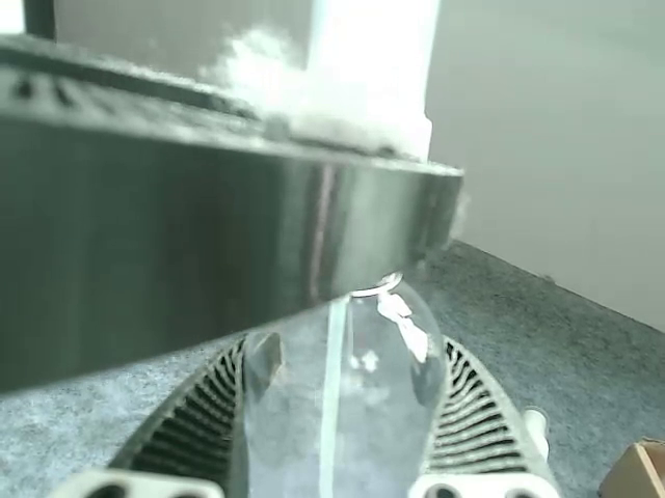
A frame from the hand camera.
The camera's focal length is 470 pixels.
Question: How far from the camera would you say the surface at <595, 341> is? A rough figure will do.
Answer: 38 centimeters.

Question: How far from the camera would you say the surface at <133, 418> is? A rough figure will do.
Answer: 23 centimeters.

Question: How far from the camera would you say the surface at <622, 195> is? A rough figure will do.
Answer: 40 centimeters.

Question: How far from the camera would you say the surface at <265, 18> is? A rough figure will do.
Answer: 49 centimeters.

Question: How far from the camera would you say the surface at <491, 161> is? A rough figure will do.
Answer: 43 centimeters.

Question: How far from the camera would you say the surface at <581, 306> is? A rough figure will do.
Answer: 42 centimeters.

